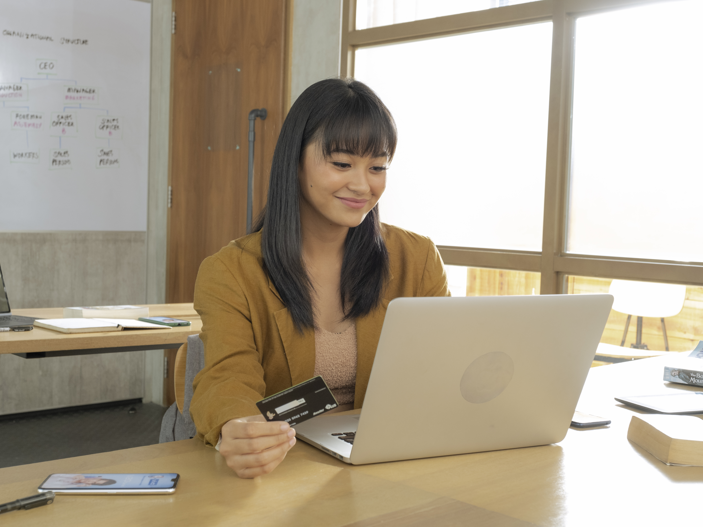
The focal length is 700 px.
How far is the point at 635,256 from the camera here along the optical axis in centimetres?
249

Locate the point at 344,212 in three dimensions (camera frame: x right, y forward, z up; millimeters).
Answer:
(-13, 1411, 103)

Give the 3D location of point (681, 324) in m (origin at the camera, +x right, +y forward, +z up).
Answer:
(1.12, 2.41, -0.21)

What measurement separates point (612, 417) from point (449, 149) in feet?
6.08

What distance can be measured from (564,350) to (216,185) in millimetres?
3042

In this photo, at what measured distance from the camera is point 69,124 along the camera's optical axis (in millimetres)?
3867

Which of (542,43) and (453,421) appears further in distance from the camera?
(542,43)

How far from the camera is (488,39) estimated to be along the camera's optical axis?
289cm

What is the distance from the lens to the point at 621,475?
102 centimetres

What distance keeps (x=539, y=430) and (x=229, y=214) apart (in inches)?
113

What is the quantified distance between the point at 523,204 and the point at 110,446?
222 cm

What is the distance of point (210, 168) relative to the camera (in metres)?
3.89

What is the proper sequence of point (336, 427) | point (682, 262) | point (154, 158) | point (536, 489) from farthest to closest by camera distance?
point (154, 158)
point (682, 262)
point (336, 427)
point (536, 489)

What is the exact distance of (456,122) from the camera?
300cm

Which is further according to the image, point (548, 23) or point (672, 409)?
point (548, 23)

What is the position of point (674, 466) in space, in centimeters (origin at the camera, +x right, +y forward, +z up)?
(49, 107, -31)

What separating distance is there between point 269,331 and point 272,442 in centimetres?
46

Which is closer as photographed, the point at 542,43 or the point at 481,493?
the point at 481,493

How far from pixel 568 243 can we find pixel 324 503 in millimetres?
2035

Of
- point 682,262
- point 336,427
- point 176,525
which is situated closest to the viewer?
point 176,525

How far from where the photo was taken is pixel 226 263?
139 cm

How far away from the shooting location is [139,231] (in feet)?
13.8

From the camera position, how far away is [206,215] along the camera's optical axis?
3.91 m
